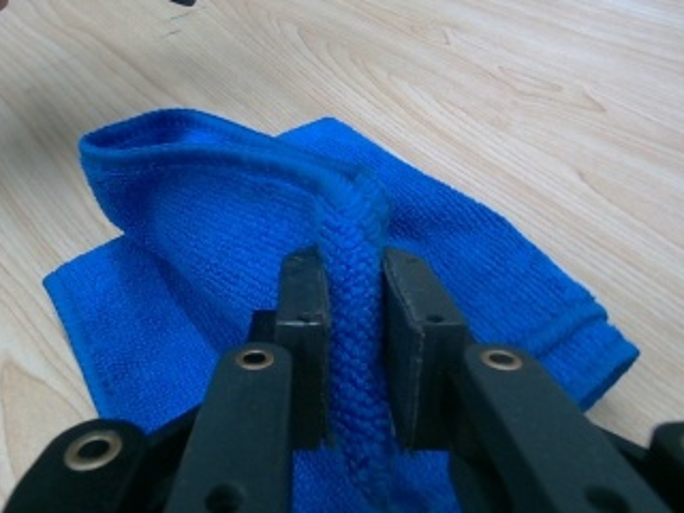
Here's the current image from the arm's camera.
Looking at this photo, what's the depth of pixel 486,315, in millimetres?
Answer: 145 mm.
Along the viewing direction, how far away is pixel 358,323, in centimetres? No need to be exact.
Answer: 9 cm.
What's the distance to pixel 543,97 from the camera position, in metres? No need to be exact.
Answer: 0.25 m.
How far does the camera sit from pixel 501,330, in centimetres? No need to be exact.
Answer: 14 cm.
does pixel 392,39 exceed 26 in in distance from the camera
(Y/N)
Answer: N.
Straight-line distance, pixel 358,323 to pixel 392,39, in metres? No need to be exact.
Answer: 0.26 m.
